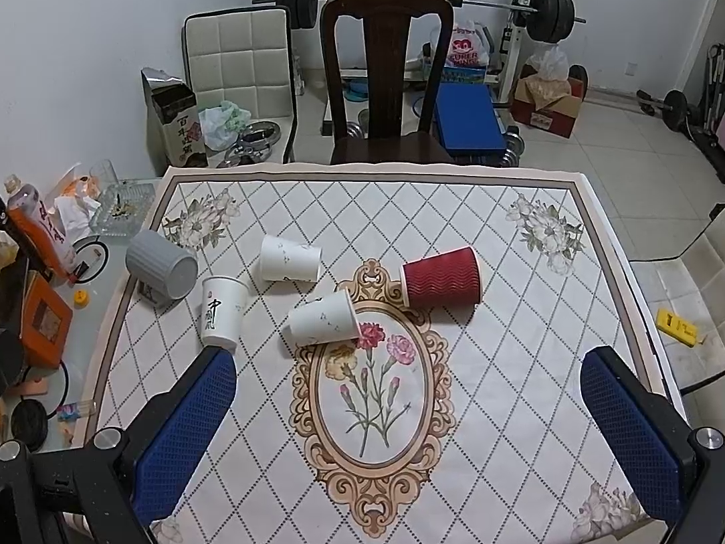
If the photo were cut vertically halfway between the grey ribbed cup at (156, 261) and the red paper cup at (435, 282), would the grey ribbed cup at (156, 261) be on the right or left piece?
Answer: left
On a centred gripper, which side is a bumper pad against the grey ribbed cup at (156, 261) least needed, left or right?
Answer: right
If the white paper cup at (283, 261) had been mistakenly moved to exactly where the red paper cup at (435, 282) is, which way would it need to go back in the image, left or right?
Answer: left
